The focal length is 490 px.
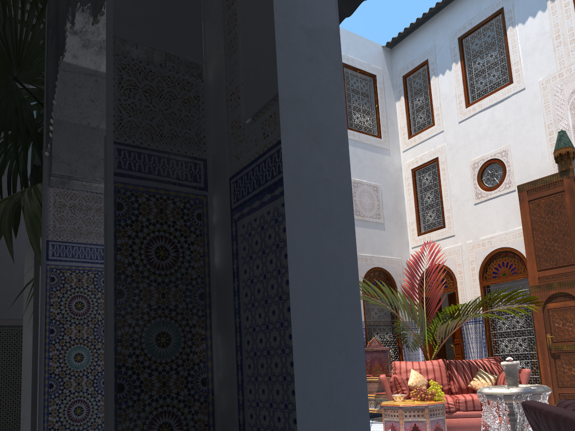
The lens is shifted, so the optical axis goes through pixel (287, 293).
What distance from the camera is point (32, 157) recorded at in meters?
3.79

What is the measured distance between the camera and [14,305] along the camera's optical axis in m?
6.53

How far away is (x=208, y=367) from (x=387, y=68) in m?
7.05

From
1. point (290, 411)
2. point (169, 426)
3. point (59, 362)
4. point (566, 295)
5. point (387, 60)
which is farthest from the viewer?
point (387, 60)

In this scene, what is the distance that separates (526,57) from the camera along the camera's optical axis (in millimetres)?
5534

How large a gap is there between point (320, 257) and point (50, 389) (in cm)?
171

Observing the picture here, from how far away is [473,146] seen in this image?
239 inches

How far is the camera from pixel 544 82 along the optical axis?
17.5 feet

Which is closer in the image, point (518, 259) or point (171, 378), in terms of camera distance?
point (171, 378)

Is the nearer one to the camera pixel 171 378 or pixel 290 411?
pixel 290 411

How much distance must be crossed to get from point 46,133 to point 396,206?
536 centimetres

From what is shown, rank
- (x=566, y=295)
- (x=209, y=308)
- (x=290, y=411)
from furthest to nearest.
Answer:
(x=566, y=295) > (x=209, y=308) > (x=290, y=411)

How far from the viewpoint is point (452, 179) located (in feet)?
20.7

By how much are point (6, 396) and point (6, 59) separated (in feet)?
15.5

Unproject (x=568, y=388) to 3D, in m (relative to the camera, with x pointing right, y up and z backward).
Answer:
(2.83, -0.96, -4.95)

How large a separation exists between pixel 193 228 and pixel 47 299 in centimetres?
110

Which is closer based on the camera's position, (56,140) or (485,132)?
(56,140)

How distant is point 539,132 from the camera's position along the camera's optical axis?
538cm

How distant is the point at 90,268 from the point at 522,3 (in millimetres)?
5850

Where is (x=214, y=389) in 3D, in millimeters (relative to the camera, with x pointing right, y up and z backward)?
(-197, -260, -1332)

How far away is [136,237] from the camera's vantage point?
1.28m

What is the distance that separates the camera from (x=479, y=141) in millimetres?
6002

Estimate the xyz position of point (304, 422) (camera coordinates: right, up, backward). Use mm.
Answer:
(26, -198, -755)
